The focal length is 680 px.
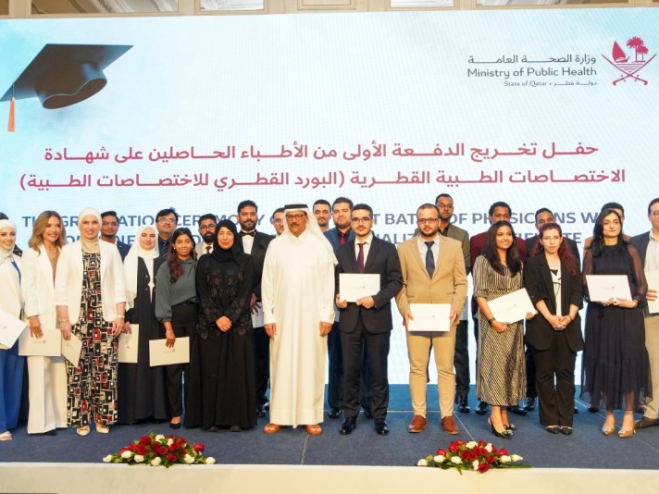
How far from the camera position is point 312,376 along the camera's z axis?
13.3ft

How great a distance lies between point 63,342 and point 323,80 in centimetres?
327

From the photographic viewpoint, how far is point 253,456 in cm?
353

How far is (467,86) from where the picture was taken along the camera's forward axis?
19.8 feet

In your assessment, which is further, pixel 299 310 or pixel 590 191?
pixel 590 191

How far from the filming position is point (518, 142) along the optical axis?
19.6 ft

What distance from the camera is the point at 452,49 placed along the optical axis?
19.9 feet

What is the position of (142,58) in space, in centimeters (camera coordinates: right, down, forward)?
(-168, -170, 616)

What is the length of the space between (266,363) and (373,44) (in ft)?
10.2

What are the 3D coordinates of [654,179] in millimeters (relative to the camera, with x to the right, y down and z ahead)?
(2792, -576, 5817)

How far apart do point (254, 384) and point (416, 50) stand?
346cm

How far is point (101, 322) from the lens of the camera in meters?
4.10

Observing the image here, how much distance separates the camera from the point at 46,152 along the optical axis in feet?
20.1

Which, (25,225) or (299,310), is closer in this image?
(299,310)

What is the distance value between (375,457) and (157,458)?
1081 millimetres

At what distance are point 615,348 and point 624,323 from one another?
0.15m

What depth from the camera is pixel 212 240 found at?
446 centimetres

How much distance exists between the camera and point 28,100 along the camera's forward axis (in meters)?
6.18

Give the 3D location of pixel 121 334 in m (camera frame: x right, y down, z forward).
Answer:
(-1.29, 0.54, 4.24)

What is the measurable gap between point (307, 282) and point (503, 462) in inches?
60.7

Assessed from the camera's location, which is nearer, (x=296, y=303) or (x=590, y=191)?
(x=296, y=303)
